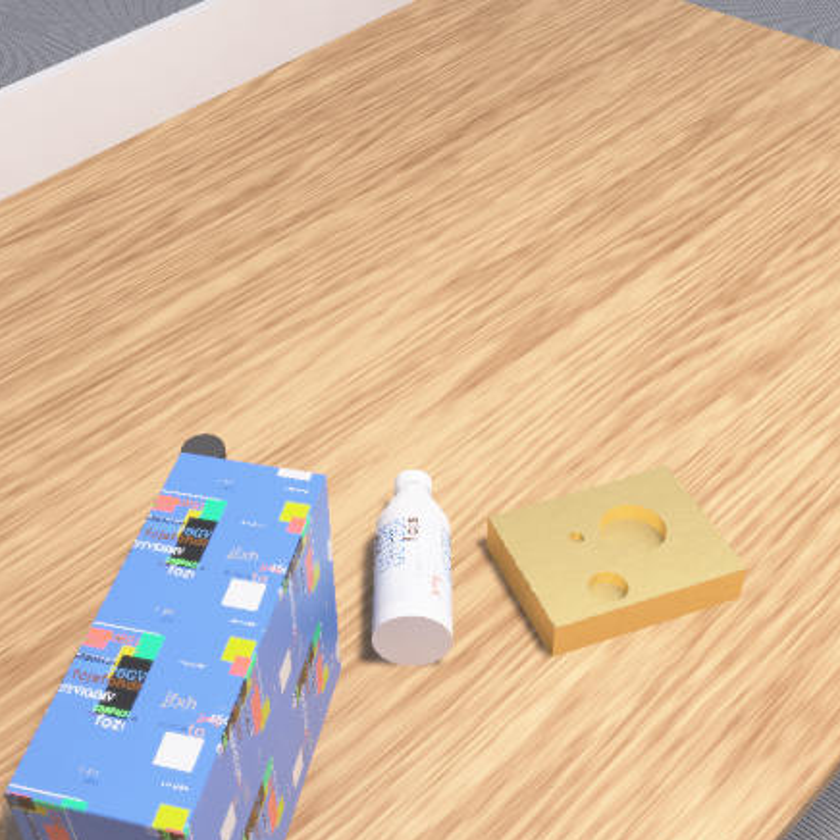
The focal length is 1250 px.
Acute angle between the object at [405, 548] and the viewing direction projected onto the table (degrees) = 0
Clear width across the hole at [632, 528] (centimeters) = 4.9
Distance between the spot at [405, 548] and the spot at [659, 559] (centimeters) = 18.6
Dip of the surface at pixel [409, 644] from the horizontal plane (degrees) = 90
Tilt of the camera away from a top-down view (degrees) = 48
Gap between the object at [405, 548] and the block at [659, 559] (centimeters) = 3.0
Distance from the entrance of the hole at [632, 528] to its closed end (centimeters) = 1.5
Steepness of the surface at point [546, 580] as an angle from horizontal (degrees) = 0
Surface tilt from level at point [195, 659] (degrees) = 0
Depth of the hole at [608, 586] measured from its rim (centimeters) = 1.3
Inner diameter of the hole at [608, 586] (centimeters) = 2.9
